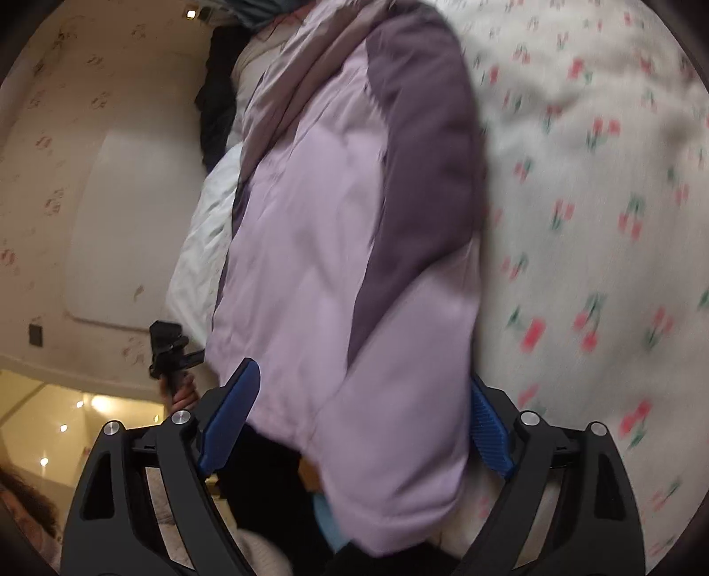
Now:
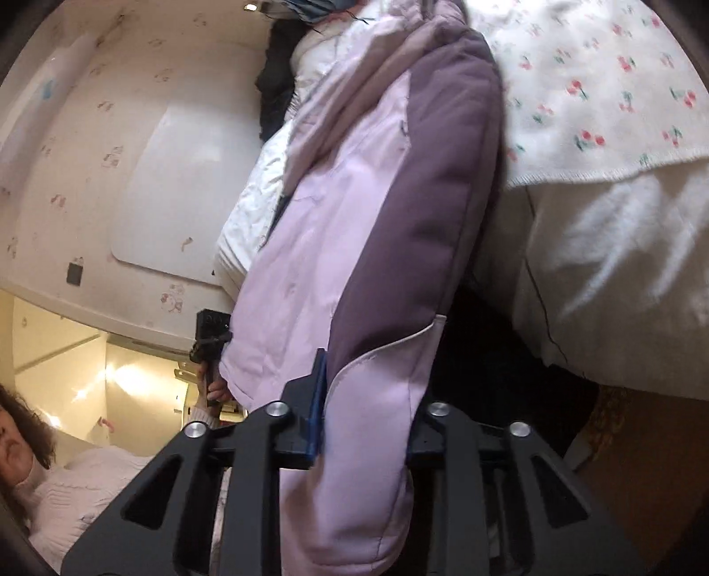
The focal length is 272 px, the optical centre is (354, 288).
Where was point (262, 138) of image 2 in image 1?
[205, 166]
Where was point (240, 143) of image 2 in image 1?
[182, 173]
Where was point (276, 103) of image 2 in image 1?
[216, 128]
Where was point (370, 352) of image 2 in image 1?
moved
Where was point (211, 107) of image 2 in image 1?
[150, 133]
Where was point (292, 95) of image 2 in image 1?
[234, 116]
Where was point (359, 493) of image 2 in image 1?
moved
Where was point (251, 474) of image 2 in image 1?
on the gripper
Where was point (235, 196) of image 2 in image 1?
[181, 234]
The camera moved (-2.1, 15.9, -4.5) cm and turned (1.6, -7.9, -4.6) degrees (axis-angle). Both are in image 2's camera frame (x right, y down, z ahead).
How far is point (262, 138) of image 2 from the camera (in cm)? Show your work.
Same point in image 1: (205, 166)
Lens distortion: too large to triangulate
Estimated depth ~ 104.1 cm
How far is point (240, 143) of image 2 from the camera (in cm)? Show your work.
Same point in image 1: (182, 173)
Lens distortion: too large to triangulate
Estimated depth ~ 101.9 cm
